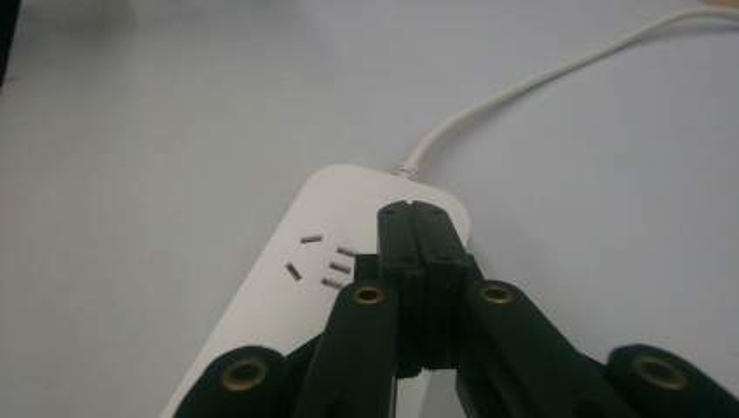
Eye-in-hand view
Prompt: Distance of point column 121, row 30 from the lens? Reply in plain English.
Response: I'd say 11.3 inches.

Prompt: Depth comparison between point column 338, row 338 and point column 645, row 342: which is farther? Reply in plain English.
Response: Point column 645, row 342.

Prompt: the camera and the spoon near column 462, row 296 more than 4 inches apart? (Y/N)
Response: I can't tell, because I don't see any spoon.

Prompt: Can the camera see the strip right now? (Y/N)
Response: Y.

